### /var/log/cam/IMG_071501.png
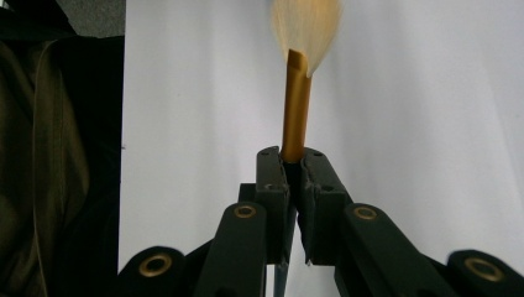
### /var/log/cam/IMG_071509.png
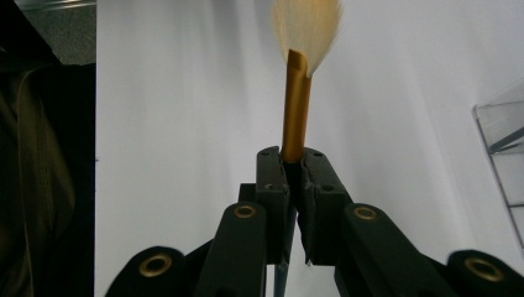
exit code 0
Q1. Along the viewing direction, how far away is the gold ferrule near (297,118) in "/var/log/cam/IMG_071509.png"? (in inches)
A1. Roughly 3.6 inches

